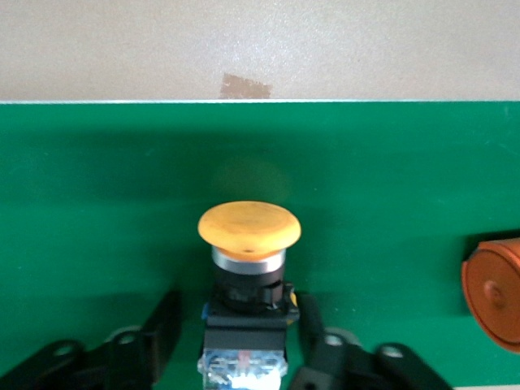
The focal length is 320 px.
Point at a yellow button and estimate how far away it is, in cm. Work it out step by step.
Position in the image: (249, 231)
Opposite edges: (198, 231), (300, 231)
Apparent span = 300 - 198 = 102 px
True span ≈ 3.8 cm
Distance = focal length · true span / apparent span = 320 · 3.8 / 102 = 11.9 cm
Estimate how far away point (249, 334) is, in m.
0.118
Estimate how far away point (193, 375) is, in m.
0.154
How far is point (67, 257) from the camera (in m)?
0.136
